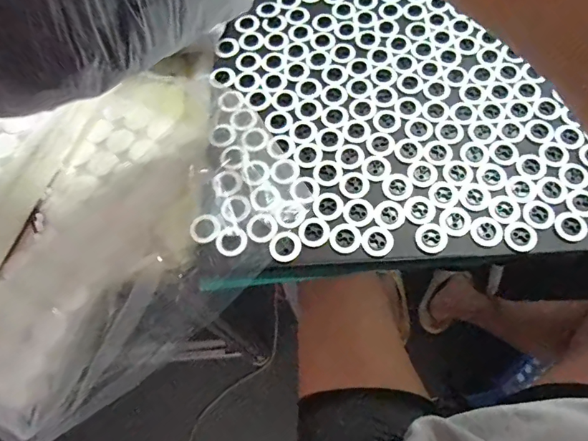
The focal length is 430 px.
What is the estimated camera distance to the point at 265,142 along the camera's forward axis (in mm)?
440

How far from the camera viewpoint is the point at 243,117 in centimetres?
45.5

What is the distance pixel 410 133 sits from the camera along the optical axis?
1.430 ft

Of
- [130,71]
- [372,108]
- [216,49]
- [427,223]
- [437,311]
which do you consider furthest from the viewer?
[437,311]

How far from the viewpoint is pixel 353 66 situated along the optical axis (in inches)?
18.70

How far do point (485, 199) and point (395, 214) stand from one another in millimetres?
88

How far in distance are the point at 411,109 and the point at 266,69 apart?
0.166 metres

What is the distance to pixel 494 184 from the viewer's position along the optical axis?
1.325ft

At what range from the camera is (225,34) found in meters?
0.507

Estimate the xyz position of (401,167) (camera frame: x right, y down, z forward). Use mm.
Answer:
(106, -52, 420)

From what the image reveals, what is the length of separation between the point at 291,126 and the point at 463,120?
17.8cm

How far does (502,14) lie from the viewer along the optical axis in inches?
5.96

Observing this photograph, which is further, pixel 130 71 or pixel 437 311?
pixel 437 311

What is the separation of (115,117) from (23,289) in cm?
19.1

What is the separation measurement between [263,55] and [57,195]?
257mm

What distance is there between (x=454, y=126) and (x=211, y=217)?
0.261 meters

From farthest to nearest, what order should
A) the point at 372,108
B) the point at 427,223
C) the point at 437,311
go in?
the point at 437,311, the point at 372,108, the point at 427,223

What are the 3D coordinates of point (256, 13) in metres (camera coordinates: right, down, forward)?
(-0.043, -0.243, 0.515)

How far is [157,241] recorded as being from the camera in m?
0.407

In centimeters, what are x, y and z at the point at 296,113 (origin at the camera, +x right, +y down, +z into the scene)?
(0.3, -11.2, 45.4)

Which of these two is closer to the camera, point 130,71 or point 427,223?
point 130,71

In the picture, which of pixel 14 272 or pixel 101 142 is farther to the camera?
pixel 101 142

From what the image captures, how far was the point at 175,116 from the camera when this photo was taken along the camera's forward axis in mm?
461
